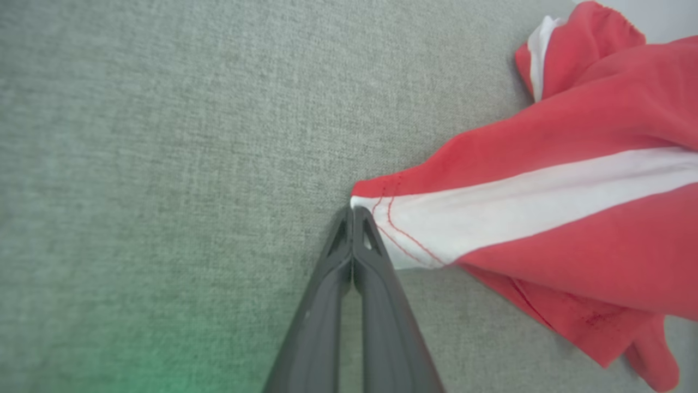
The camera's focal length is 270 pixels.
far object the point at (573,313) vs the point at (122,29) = point at (573,313)
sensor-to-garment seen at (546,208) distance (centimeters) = 11.5
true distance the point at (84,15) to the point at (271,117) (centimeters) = 6.6
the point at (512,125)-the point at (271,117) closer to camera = point at (271,117)
